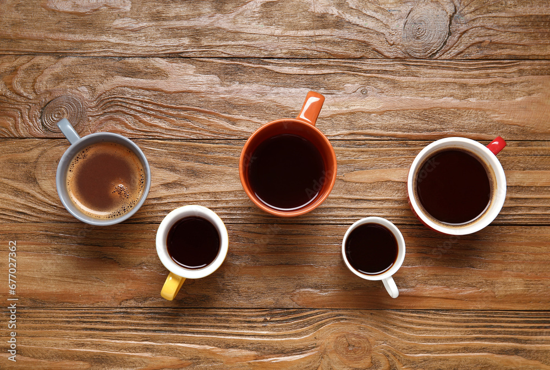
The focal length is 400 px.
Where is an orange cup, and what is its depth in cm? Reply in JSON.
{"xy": [304, 133], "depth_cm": 36.6}
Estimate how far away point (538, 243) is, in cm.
40.6
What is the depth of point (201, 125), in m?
0.41
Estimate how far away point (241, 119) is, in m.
0.40
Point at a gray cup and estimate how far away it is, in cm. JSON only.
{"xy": [73, 152], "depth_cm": 37.8}
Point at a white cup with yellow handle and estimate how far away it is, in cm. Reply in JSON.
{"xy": [190, 246], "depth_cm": 38.7}
